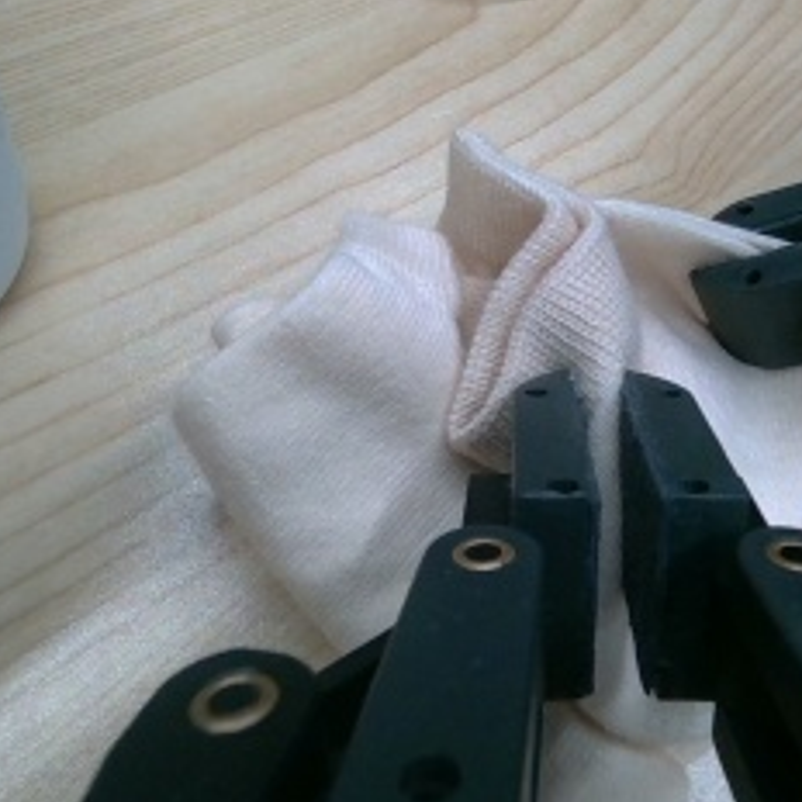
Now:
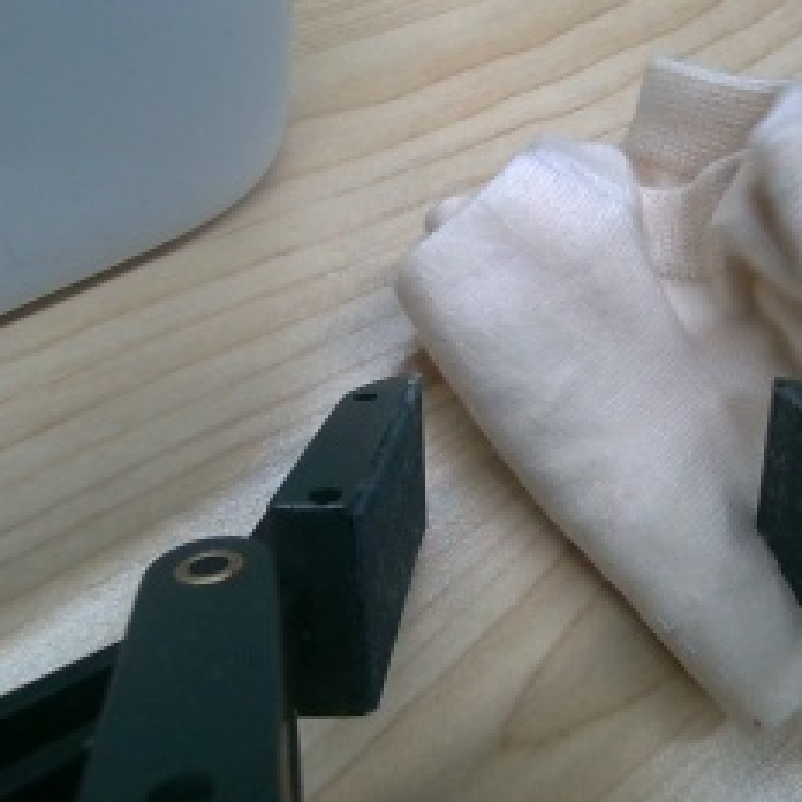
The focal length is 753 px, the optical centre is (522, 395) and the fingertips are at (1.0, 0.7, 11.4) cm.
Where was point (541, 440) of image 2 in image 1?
[353, 589]
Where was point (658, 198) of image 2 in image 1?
[477, 290]
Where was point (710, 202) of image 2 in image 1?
[508, 325]
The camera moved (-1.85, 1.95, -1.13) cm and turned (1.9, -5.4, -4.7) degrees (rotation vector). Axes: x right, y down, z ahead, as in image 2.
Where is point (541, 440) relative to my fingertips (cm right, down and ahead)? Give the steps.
Same point in image 1: (353, 589)
Lens distortion: small
With the camera's turn undone = (353, 589) rotated by (-1.9, 5.4, 4.7) degrees = (409, 601)
Disparity in y = 601 - 440 = 161 px
Pixels from centre = 601 - 395 = 206 px
Depth = (focal length * move down - pixels from centre * move ahead) / disparity = (753 * 1.95 - 206 * (-1.13)) / 161 = (1468.35 - (-232.78)) / 161 = 1701.13 / 161 = 10.6 cm
Right of the camera = (x - centre x) * depth / focal length = (541 - 522) * 10.6 / 753 = 0.3 cm
Down from the camera = (y - centre y) * depth / focal length = (440 - 395) * 10.6 / 753 = 0.6 cm
From the fingertips = (right, down, depth) - fingertips = (0.3, 0.6, 10.6) - (1.0, 0.7, 11.4) = (-0.7, -0.1, -0.8) cm
If I closed now, would that point be between the fingertips? yes
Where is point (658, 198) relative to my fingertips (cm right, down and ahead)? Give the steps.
Same point in image 1: (477, 290)
Lens distortion: small
With the camera's turn undone = (477, 290) rotated by (-1.9, 5.4, 4.7) degrees = (556, 315)
Disparity in y = 315 - 198 = 117 px
Pixels from centre = 315 - 395 = -80 px
Depth = (focal length * move down - pixels from centre * move ahead) / disparity = (753 * 1.95 - (-80) * (-1.13)) / 117 = (1468.35 - 90.4) / 117 = 1377.95 / 117 = 11.8 cm
Right of the camera = (x - centre x) * depth / focal length = (658 - 522) * 11.8 / 753 = 2.1 cm
Down from the camera = (y - centre y) * depth / focal length = (198 - 395) * 11.8 / 753 = -3.1 cm
From the fingertips = (right, down, depth) - fingertips = (2.1, -3.1, 11.8) - (1.0, 0.7, 11.4) = (1.1, -3.8, 0.4) cm
If I closed now, would that point be between the fingertips? no
